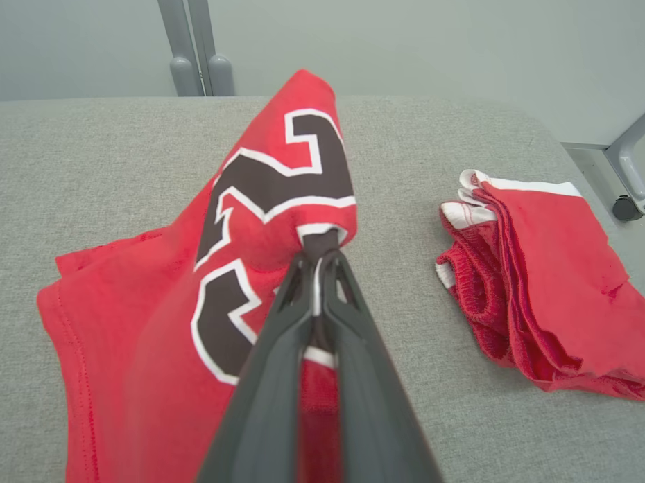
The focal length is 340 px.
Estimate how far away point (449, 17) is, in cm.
58.8
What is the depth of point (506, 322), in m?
0.23
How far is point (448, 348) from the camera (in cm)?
24.5
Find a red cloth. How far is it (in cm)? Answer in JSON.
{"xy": [560, 317], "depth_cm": 20.5}
